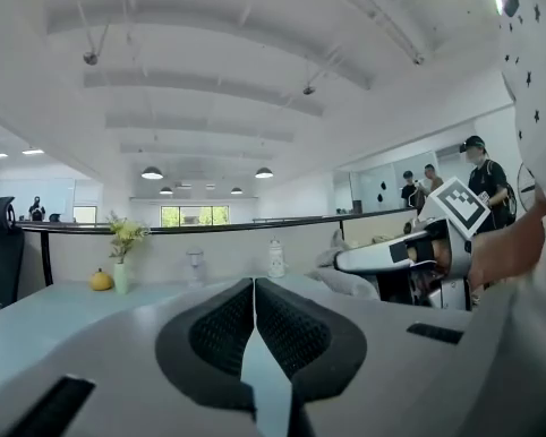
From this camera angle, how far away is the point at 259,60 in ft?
7.256

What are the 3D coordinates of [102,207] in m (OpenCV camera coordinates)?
(-4.505, -0.142, 3.274)

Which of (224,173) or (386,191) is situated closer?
(386,191)

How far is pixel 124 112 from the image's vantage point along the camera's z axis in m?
2.635

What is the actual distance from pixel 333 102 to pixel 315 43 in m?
1.816

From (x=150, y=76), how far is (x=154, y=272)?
3.636m

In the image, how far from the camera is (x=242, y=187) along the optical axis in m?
5.772

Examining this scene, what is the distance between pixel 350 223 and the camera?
52.00 inches

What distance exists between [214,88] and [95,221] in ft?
14.892

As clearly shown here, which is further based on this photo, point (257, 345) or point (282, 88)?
point (282, 88)

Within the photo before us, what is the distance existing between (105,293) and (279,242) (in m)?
0.802

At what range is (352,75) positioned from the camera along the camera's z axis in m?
2.512

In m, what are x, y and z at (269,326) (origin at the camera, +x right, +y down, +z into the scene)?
(-0.001, 0.064, 0.094)

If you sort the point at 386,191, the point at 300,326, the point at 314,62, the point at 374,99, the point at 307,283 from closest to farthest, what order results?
1. the point at 300,326
2. the point at 307,283
3. the point at 314,62
4. the point at 374,99
5. the point at 386,191

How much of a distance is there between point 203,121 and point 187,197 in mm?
2635

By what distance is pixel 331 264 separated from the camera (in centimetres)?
20.1

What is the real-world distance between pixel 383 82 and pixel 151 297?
444.7 centimetres

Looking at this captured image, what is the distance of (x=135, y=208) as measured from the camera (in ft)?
15.127

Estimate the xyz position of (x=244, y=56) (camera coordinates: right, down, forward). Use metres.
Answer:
(-0.407, -2.692, 2.072)

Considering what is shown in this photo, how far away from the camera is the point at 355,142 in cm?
355.8

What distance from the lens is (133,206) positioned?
457.4cm

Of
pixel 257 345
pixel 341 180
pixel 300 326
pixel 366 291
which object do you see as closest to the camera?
pixel 300 326

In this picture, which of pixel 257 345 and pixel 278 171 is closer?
pixel 257 345
